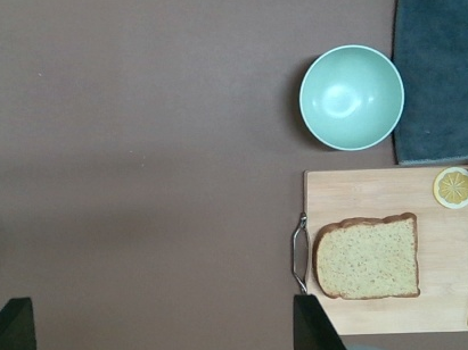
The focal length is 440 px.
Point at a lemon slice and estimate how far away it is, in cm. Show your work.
Position in the image: (456, 186)
Endpoints: (454, 167), (454, 208)
Apparent size = 208 - 167 = 41 px
Actual size ≈ 5.7 cm
Depth = focal length · actual size / apparent size = 440 · 5.7 / 41 = 61.2 cm
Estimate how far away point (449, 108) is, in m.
0.61
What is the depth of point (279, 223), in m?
0.62
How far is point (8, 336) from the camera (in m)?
0.13
